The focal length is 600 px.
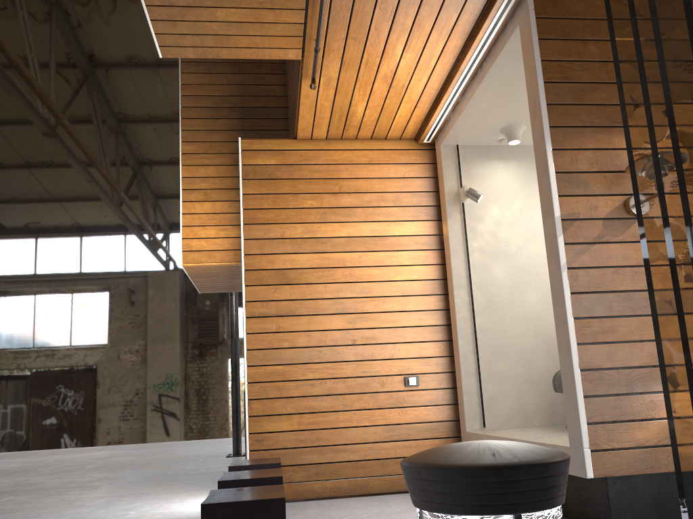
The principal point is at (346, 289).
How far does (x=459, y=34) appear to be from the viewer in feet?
12.8

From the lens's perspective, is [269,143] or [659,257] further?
[269,143]

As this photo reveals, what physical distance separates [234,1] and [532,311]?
3.31 metres

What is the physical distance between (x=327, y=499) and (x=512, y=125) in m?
3.39

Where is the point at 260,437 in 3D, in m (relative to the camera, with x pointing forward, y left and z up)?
(4.79, 0.68, -1.19)

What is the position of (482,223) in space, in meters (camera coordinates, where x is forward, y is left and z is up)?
(5.16, -1.17, 0.57)

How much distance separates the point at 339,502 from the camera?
4614mm

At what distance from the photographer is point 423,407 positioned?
196 inches

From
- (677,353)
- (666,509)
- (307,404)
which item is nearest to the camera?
(677,353)

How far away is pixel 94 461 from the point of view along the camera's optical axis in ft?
32.5

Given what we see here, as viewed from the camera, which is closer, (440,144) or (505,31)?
(505,31)

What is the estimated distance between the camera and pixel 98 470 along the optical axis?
8.43 m

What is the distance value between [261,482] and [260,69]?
4.93m

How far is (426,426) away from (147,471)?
178 inches

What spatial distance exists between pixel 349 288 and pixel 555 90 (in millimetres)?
2363

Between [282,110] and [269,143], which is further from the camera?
[282,110]

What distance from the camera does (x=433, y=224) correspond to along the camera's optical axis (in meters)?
5.30

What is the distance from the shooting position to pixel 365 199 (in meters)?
5.27

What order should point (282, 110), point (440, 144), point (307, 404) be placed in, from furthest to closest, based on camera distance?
point (282, 110), point (440, 144), point (307, 404)

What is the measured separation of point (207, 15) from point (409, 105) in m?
1.83

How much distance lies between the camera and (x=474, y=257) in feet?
16.7

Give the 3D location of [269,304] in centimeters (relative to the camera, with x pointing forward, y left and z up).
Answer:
(500, 65, -13)

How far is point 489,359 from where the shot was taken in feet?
16.2
